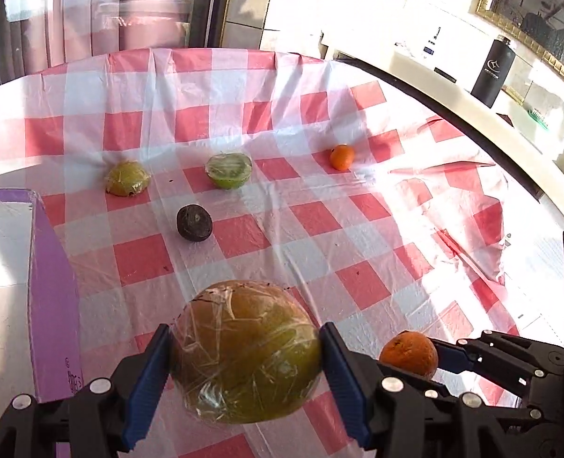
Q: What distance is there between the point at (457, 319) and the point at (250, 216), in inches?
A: Somewhere around 12.6 inches.
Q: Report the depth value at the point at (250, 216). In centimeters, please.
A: I'd say 35.7 centimeters.
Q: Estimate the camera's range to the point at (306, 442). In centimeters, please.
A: 19.3 centimeters from the camera.
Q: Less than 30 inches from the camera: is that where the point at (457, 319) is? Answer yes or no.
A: yes
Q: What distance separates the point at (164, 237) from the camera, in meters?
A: The point at (164, 237) sits about 0.300 meters away.
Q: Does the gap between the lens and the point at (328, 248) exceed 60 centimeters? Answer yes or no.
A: no
